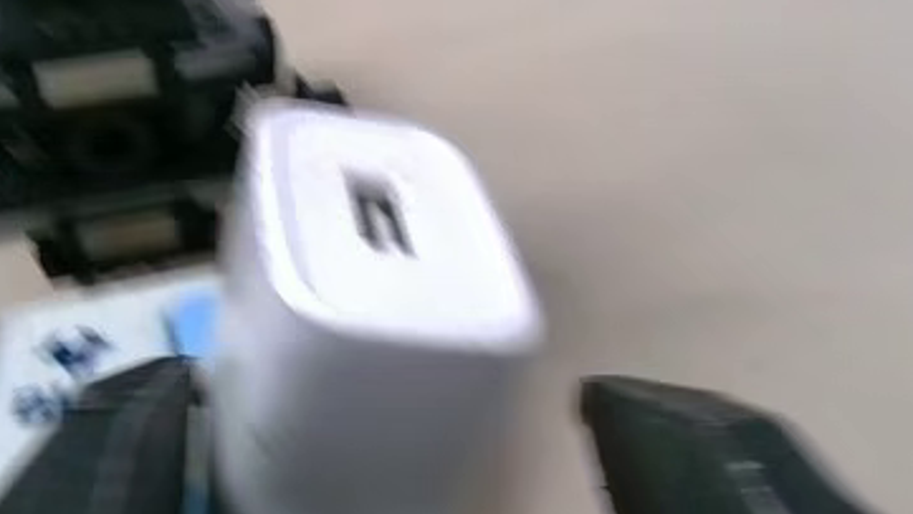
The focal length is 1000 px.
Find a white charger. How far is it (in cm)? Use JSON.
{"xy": [378, 315], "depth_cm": 7.6}
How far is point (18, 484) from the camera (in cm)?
7.4
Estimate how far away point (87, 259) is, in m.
0.185
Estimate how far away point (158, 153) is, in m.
0.174
